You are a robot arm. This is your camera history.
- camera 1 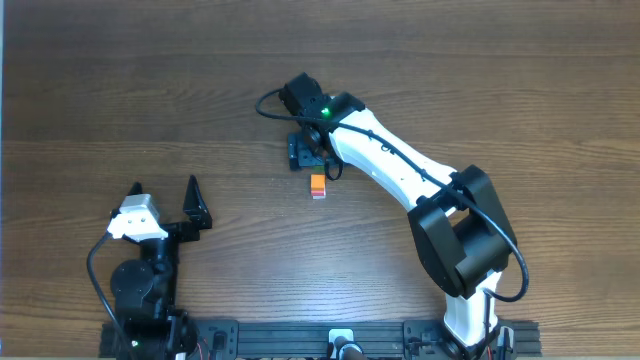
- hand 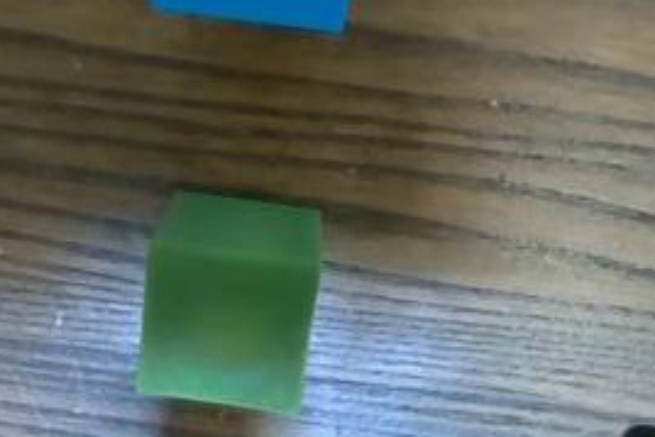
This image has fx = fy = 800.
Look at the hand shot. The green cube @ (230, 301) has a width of 2.5 cm.
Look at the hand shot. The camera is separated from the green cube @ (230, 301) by 12.0 cm.
